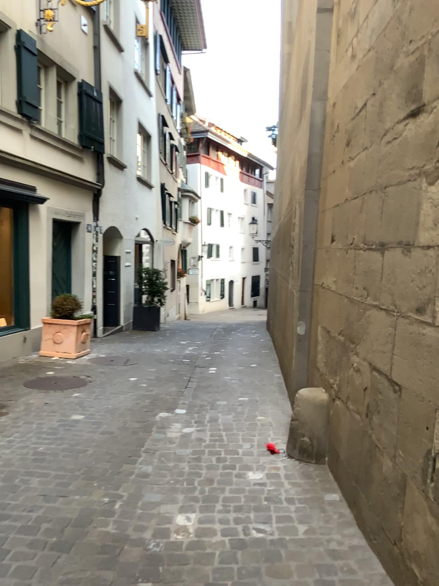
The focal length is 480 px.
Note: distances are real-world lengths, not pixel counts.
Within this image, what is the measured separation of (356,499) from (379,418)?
20.1 inches

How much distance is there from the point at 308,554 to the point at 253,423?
6.18 ft

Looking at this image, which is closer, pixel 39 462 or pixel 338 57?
pixel 39 462

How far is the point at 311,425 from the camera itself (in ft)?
11.1

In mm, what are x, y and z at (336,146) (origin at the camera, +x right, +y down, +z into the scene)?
(887, -1056, 3656)

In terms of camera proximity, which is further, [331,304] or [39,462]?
[331,304]

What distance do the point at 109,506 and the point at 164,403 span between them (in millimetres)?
2036

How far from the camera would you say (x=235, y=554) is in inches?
87.4

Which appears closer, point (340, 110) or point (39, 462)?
point (39, 462)

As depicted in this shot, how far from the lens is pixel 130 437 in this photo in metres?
3.70

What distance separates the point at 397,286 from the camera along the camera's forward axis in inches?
84.2

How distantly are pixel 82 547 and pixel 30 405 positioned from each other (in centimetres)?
236

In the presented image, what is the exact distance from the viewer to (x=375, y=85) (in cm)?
266

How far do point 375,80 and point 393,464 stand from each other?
1.99 metres

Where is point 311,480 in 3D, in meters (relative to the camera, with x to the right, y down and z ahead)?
(0.57, 1.21, 3.01)

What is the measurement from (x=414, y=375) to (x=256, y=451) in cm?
183

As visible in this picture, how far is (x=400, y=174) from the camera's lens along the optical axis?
2.19 meters

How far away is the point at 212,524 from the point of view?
2.48 meters

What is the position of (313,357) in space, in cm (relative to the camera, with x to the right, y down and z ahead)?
(80, 60, 410)

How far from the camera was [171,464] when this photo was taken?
10.6 ft

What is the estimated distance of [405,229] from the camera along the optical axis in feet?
6.82
